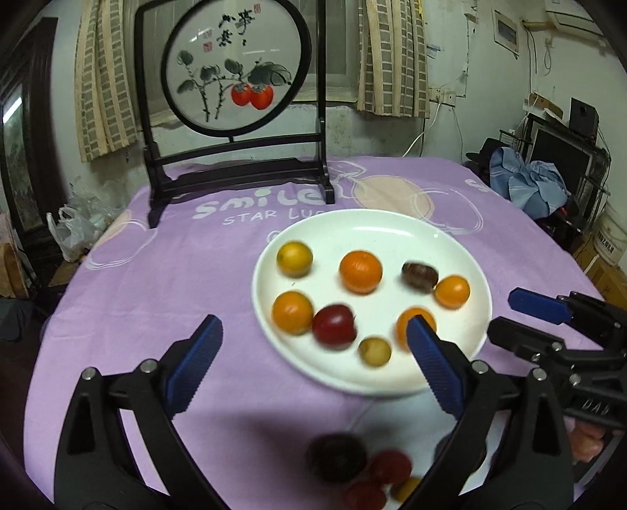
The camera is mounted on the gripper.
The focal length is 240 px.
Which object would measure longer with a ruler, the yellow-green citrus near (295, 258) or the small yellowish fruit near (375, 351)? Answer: The yellow-green citrus
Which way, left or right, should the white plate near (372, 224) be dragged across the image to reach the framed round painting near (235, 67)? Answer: Left
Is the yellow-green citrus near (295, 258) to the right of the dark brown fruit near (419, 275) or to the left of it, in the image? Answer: Left
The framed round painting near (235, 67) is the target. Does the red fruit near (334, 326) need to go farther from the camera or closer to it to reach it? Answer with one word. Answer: Farther
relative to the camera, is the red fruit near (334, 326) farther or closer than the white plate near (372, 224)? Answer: Closer
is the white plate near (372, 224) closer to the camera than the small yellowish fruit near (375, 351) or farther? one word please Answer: Farther
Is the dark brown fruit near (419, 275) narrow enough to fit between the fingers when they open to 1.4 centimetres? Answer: No
